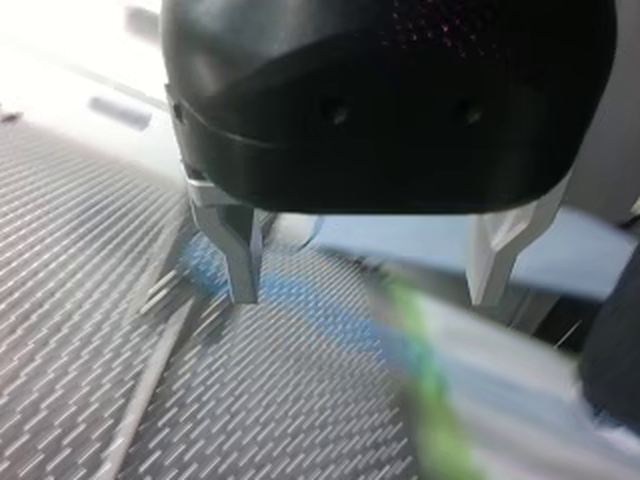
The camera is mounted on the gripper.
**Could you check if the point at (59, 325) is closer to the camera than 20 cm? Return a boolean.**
false

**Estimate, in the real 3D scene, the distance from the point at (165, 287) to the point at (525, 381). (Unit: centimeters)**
Best guess: 44.1 cm.

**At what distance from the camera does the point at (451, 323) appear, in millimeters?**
I'd estimate 784 mm.

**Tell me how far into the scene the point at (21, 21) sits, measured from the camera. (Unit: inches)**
Depth: 46.7 in.

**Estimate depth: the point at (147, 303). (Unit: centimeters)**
I'd say 46.9 cm.

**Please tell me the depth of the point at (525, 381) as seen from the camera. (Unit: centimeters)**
Approximately 71.0 cm.

